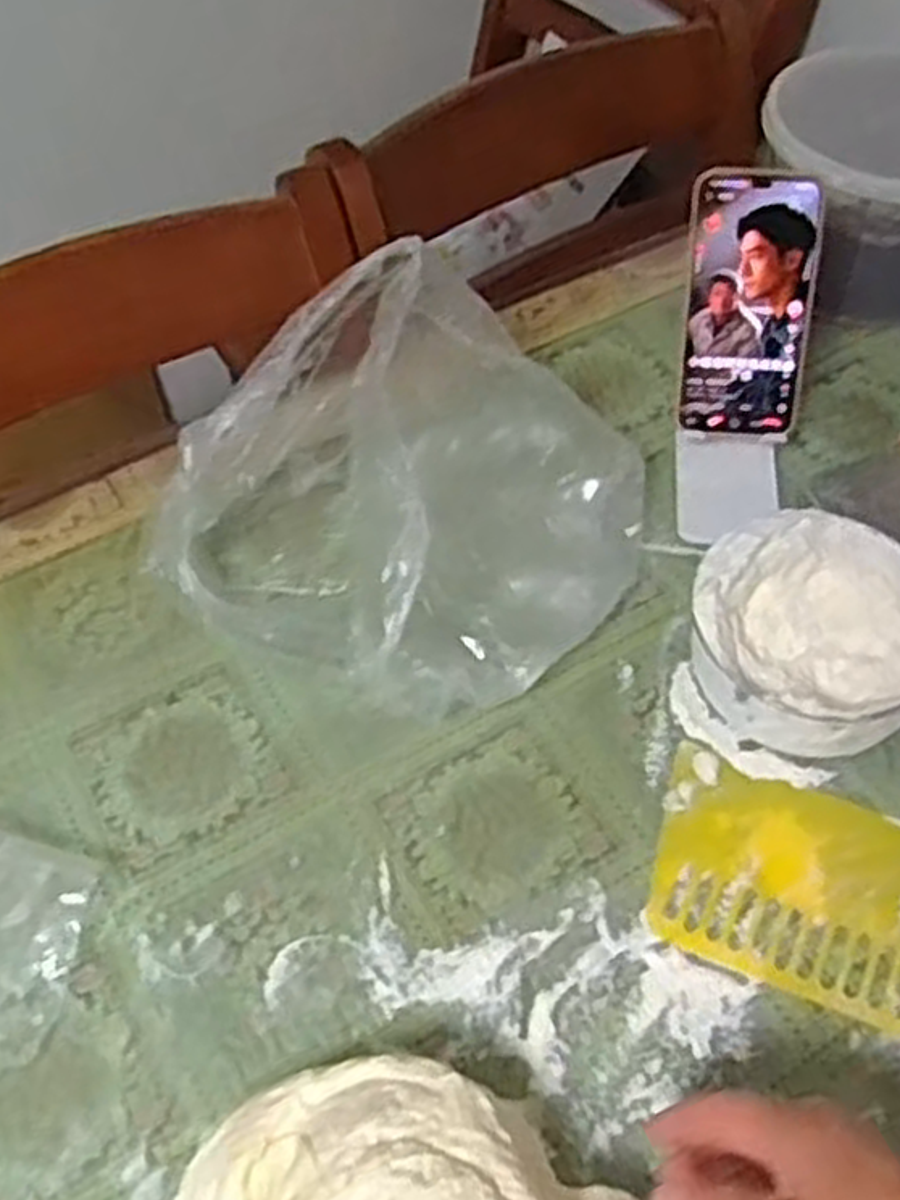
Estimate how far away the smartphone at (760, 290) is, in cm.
73.9
